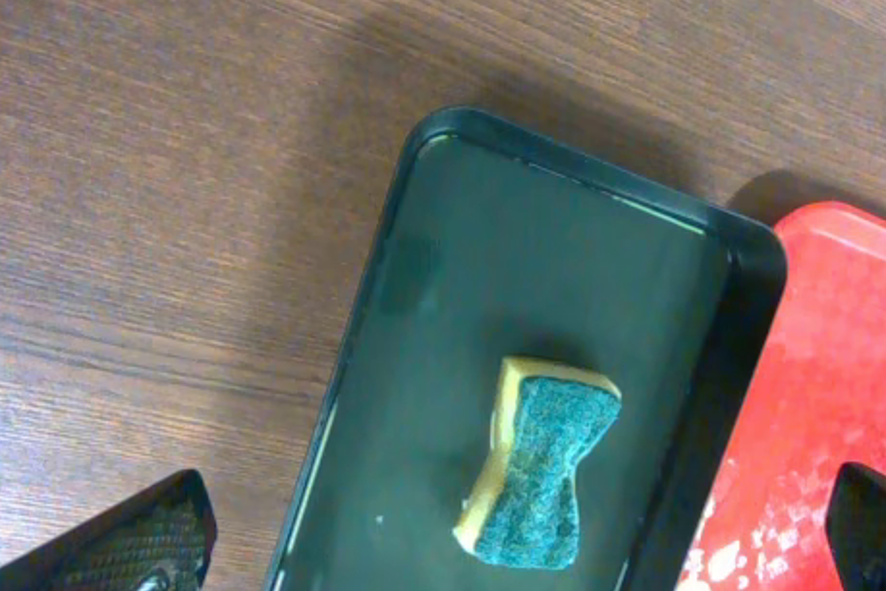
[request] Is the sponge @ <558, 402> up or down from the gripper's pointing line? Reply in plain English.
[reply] In the gripper's frame, pointing straight at the sponge @ <558, 402> requires the gripper to move down.
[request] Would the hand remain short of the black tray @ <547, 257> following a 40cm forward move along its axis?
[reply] no
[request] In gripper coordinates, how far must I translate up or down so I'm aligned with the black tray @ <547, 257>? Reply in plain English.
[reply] In the gripper frame, the vertical correction needed to align with the black tray @ <547, 257> is 5.2cm down.
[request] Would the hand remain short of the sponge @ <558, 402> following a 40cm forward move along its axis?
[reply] no
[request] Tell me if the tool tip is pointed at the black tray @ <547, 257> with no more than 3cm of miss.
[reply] no
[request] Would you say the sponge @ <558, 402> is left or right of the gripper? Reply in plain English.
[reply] Horizontally, the sponge @ <558, 402> is offset from the gripper to the right.
